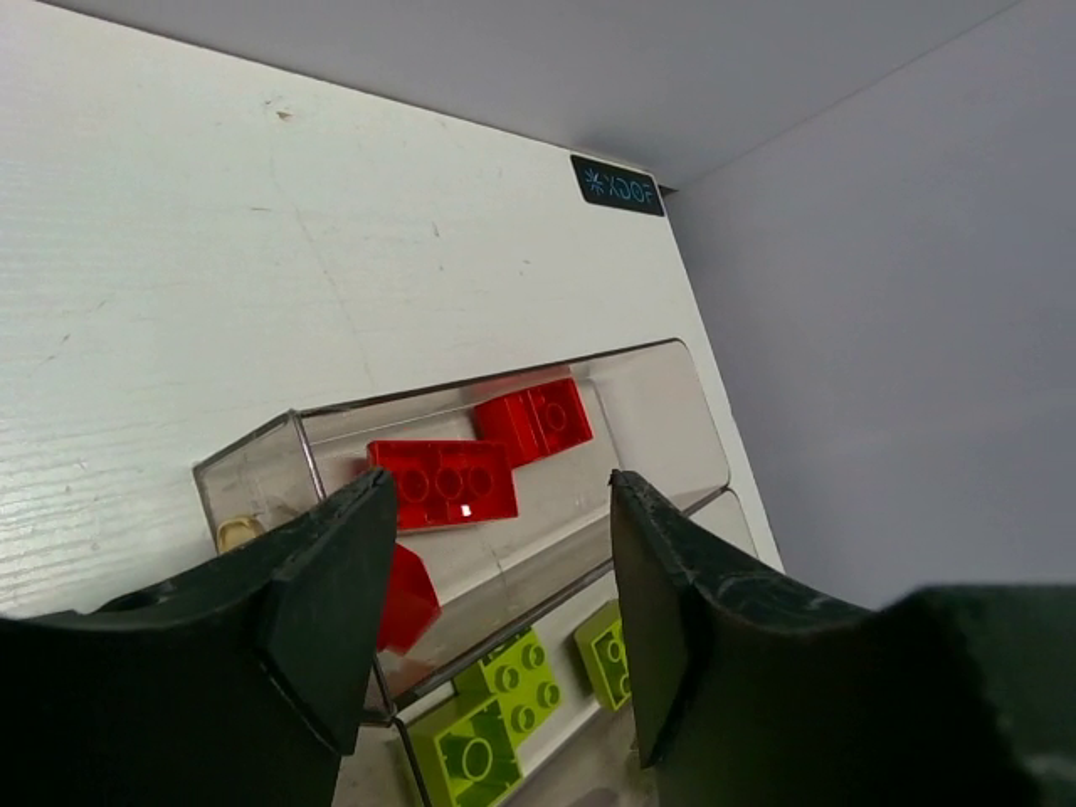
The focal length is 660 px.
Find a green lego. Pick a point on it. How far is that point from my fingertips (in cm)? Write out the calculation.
Where the fingertips would meet: at (501, 484), depth ≈ 14.9 cm
Green lego: at (599, 638), depth ≈ 29.2 cm
Forward = object depth - fingertip depth = 29.2 - 14.9 = 14.3 cm
Right of the fingertips ≈ 3.8 cm
Down from the fingertips ≈ 8.4 cm
Distance = √(forward² + right² + down²) = √(14.3² + 3.8² + 8.4²) = 17.0 cm
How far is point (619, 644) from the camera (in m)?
0.300
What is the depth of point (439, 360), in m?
0.293
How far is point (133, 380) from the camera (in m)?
0.199
